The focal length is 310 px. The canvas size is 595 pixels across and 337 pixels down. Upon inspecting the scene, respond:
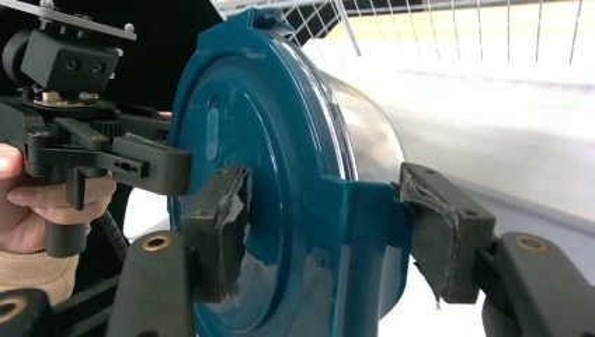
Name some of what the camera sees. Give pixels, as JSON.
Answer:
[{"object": "clear bowl", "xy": [364, 132]}]

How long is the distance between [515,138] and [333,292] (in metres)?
0.281

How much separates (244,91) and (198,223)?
5.2cm

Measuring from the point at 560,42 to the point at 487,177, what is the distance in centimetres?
17.5

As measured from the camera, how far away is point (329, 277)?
0.071 m

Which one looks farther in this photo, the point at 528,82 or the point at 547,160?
the point at 528,82

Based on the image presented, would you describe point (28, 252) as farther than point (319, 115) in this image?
Yes

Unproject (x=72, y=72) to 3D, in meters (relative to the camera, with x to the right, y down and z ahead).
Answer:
(-0.131, -0.057, 0.177)

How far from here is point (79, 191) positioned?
0.161m

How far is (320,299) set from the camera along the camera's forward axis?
0.074 metres

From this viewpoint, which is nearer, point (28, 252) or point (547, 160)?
point (28, 252)

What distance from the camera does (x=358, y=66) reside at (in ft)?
1.492

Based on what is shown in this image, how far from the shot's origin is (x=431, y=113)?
33.5 cm

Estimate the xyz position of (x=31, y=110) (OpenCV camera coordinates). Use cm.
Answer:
(-13.8, -3.1, 15.8)

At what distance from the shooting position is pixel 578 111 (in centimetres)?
25.8

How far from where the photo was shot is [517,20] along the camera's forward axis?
1.167 feet

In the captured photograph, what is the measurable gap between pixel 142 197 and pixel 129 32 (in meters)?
0.278

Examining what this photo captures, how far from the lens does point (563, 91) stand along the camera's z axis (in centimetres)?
27.5
